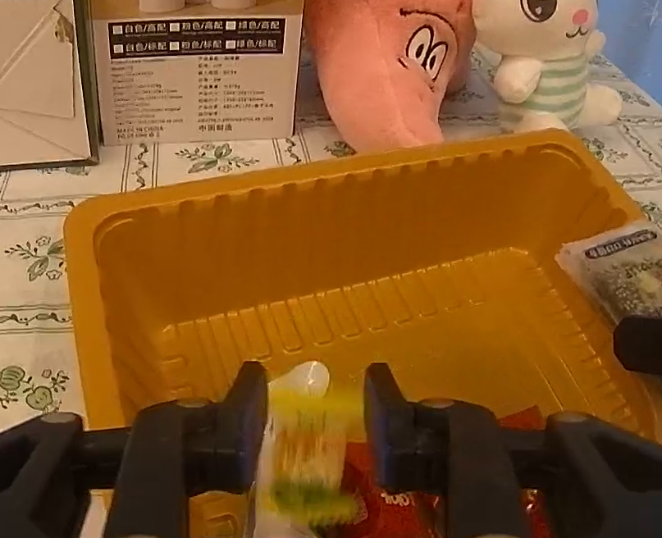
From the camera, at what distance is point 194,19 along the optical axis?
1.130 feet

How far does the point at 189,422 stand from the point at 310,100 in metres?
0.374

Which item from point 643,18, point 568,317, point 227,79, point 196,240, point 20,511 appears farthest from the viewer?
point 643,18

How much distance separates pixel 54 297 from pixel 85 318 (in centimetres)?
10.3

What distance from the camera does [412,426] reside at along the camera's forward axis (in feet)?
0.343

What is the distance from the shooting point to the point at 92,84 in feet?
1.149

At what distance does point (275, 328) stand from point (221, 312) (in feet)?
0.090

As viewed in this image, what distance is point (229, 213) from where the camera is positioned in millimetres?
267

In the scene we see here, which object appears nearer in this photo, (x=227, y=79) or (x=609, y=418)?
(x=609, y=418)

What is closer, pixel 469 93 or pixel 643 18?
pixel 469 93

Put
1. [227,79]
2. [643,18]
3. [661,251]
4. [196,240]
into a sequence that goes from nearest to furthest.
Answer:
[661,251] < [196,240] < [227,79] < [643,18]

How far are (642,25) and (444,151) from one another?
0.541m

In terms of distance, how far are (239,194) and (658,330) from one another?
0.178 metres

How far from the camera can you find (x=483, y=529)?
6.7 centimetres

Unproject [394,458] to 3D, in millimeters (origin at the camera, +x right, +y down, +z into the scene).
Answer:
(11, 32, 98)

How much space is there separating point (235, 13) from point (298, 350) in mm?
207

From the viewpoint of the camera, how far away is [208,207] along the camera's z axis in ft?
0.859

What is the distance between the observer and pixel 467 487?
0.076 m

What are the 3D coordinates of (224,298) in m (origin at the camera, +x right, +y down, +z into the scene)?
(-0.052, 0.015, 0.295)

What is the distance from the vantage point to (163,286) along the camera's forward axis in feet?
0.907

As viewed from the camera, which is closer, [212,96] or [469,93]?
[212,96]

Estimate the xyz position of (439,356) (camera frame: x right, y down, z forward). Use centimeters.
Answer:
(5.4, 4.4, 30.0)

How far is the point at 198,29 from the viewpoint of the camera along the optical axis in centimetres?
35.0
